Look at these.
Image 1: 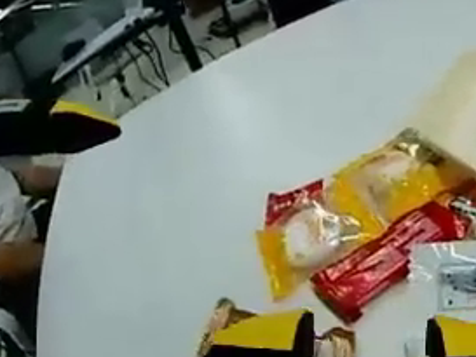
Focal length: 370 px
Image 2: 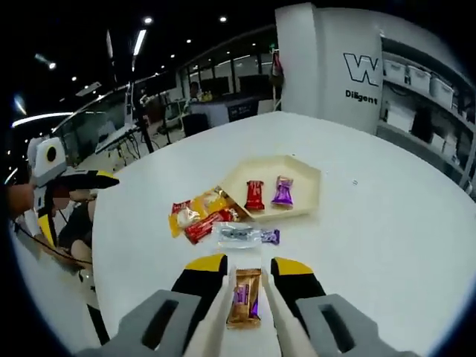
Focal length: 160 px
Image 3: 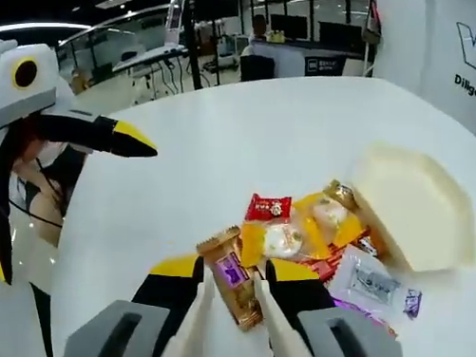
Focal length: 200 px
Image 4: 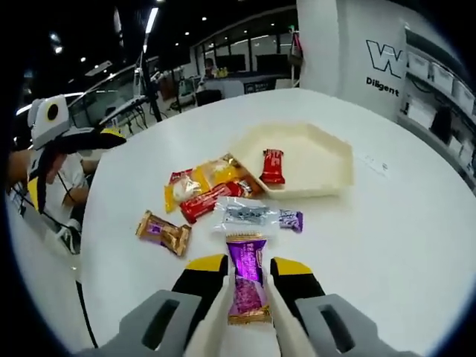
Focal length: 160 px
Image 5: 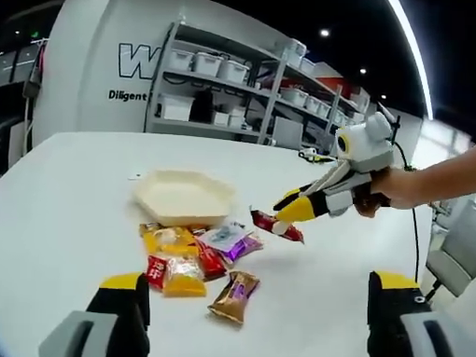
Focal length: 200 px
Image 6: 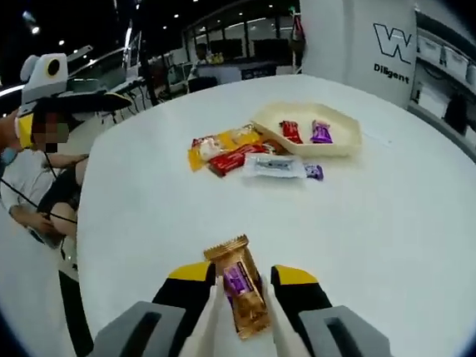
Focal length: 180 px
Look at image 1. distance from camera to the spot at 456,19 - 0.393 m
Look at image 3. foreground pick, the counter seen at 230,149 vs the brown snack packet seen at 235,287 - The brown snack packet
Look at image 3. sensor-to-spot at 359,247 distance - 0.155 m
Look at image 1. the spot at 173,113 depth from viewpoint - 0.526 m
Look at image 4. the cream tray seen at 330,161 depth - 0.254 m
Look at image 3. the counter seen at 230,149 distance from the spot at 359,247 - 0.221 m
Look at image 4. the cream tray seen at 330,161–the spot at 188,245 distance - 0.265 m
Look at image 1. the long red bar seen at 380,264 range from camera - 0.172 m
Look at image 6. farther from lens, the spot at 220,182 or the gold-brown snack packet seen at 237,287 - The spot at 220,182
